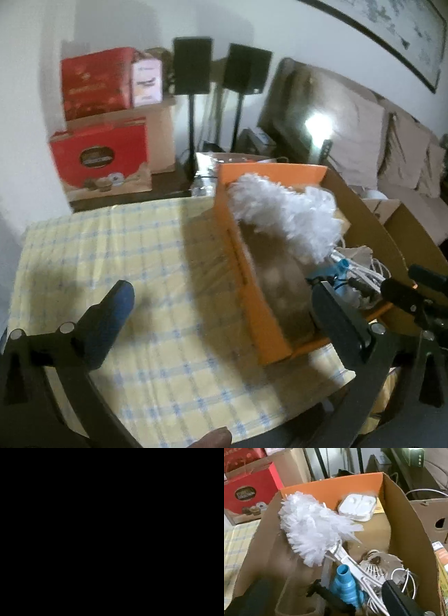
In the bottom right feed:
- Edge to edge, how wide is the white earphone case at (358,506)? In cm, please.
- 6.3 cm.
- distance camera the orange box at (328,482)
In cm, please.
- 33.9 cm.
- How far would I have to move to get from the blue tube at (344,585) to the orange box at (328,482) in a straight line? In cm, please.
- 21.9 cm.
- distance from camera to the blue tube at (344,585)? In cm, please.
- 21.0 cm.
